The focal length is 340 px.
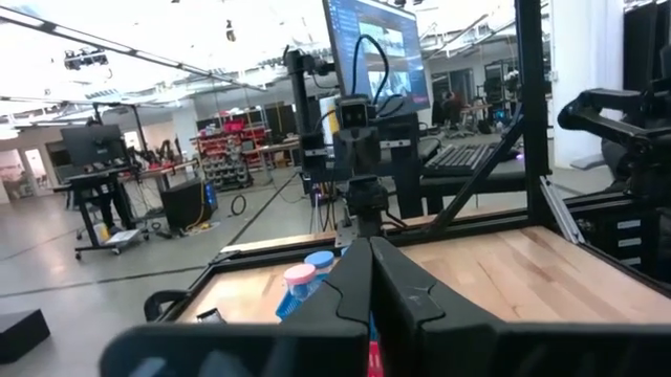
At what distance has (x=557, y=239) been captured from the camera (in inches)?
25.23

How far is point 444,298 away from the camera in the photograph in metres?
0.066

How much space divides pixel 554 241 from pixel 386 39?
0.912 meters

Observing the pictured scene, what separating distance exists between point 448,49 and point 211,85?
3581mm

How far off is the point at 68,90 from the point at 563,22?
6.276 meters

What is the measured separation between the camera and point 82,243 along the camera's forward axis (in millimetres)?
4333

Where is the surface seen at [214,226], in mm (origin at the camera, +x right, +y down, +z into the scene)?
(-1582, 449, 4319)

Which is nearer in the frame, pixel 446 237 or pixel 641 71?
pixel 446 237

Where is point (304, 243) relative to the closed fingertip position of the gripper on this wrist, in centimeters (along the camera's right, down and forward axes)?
(-9.1, 10.5, 70.1)

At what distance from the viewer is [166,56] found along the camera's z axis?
474.4 cm

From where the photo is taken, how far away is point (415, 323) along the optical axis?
6.0 centimetres

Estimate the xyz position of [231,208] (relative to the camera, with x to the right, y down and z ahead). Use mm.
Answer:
(-1565, 253, 4944)

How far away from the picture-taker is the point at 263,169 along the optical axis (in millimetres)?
5980

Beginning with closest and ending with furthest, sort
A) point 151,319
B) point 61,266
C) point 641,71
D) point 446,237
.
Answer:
point 151,319 < point 446,237 < point 641,71 < point 61,266

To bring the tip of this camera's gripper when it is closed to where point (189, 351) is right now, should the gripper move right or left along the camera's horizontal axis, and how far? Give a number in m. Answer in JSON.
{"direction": "left", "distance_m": 0.026}

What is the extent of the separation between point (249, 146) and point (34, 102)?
295.7 centimetres

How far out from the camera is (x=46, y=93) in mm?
4686

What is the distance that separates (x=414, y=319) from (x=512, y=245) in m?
0.676

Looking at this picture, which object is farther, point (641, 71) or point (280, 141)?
point (280, 141)

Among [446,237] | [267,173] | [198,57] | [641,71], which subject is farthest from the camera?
[267,173]

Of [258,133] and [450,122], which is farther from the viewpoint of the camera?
[258,133]

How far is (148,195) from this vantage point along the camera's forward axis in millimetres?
4896

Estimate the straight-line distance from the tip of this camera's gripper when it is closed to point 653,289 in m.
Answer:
0.545

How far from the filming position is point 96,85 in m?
4.852

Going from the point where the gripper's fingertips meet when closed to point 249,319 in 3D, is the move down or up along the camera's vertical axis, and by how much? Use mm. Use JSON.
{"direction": "down", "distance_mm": 192}

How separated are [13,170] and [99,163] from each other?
7.277 feet

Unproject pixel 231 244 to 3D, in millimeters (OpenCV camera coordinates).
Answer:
(-1122, 554, 3543)
